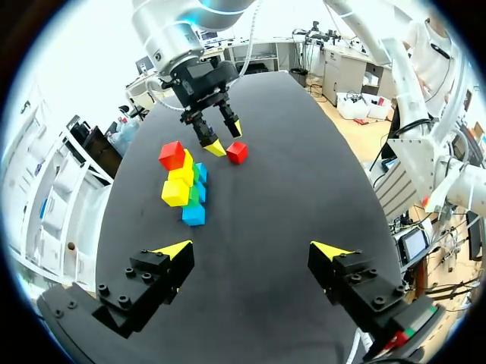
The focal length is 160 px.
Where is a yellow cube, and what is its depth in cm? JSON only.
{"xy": [176, 189], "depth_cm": 21.0}
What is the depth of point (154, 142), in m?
0.441
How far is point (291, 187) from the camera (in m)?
0.290
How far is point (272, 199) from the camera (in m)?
0.284
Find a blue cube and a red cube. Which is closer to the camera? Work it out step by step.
Blue cube: pixel (193, 214), depth ≈ 25.1 cm
Red cube: pixel (237, 152), depth ≈ 31.7 cm
Compare the depths: 25.1 < 31.7
Closer: blue cube
